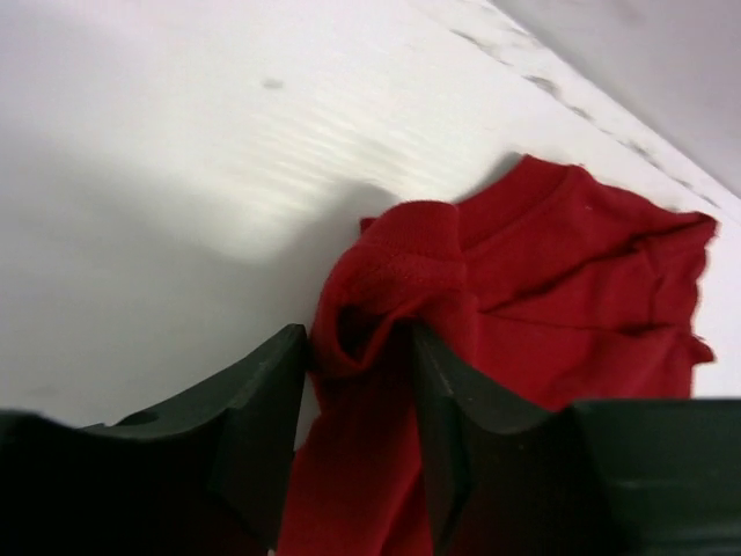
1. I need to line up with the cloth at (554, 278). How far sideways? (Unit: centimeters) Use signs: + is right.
8.8
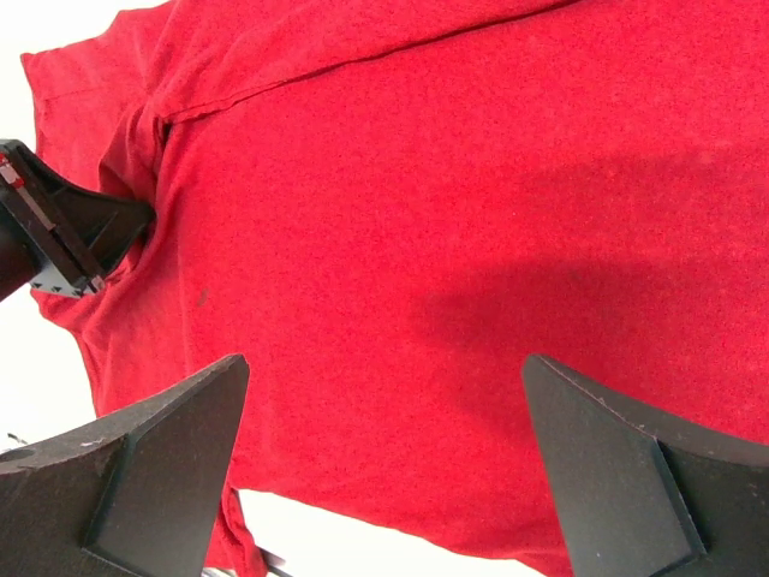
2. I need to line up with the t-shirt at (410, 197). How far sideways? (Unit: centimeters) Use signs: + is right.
1.5
